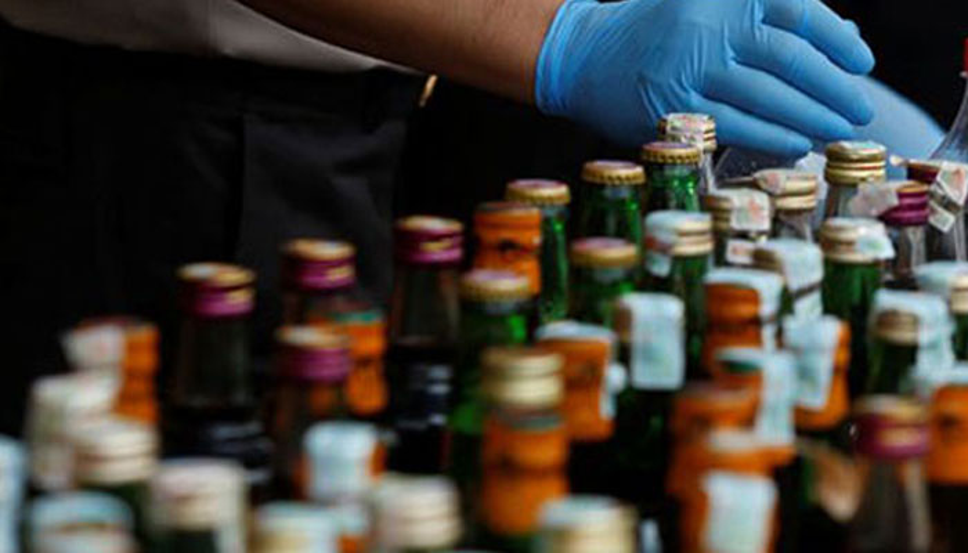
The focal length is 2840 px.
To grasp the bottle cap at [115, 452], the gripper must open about one inch.
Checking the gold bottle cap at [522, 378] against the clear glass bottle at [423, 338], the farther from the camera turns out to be the clear glass bottle.
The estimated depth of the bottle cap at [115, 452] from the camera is forty inches.
